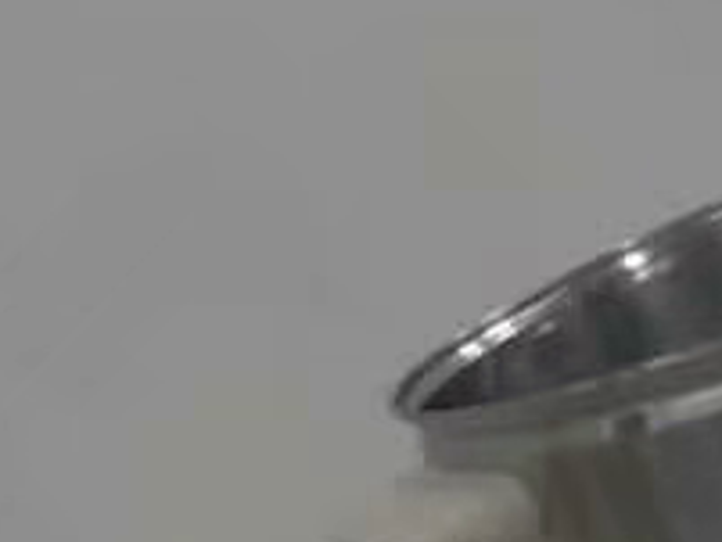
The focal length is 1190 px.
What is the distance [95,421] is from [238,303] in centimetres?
10.5

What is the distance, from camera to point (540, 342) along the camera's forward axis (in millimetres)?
505

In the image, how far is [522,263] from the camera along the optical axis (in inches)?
28.93

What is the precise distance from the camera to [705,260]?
0.523 m

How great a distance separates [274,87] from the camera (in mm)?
690

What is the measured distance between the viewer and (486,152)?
73.3cm

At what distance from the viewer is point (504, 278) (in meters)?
0.730

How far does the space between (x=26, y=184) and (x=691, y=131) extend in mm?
411

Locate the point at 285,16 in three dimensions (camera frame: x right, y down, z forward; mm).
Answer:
(-46, -144, 697)

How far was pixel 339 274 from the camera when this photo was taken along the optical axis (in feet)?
2.275

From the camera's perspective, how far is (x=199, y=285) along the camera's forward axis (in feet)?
2.173

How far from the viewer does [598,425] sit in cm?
32.0

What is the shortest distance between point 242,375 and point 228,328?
0.027 metres

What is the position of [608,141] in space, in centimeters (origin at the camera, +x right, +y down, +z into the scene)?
(14.6, -7.6, 76.2)

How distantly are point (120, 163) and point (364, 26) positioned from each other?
167mm

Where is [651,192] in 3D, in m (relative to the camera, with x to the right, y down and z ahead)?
(0.174, -0.046, 0.768)

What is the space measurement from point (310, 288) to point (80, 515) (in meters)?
0.183
